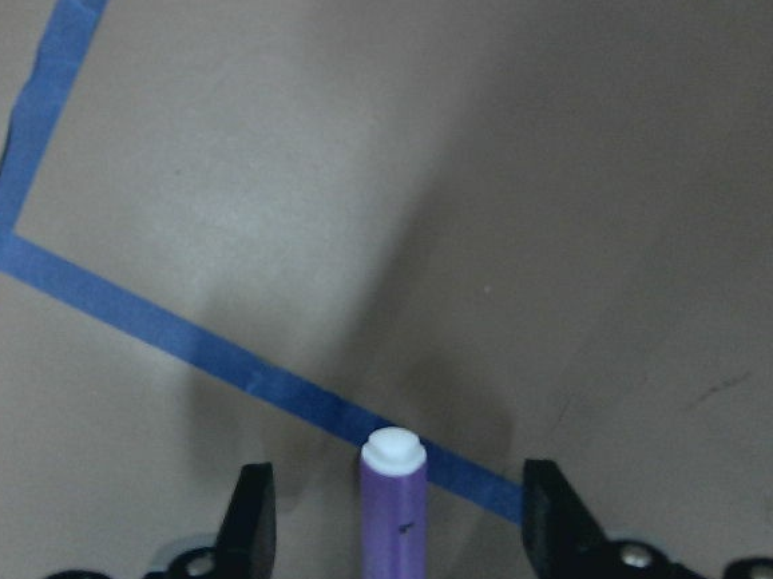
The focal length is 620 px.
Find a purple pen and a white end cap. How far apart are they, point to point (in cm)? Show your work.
Purple pen: pixel (393, 480), depth ≈ 14.6 cm
White end cap: pixel (393, 453), depth ≈ 14.7 cm
Gap in the image plane ≈ 0.6 cm
Depth gap = 14.7 - 14.6 = 0.1 cm
Distance = √(gap in the image plane² + depth gap²) = √(0.6² + 0.1²) = 0.6 cm
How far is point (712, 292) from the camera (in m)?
0.14
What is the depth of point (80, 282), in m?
0.15
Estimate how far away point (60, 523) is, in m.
0.16
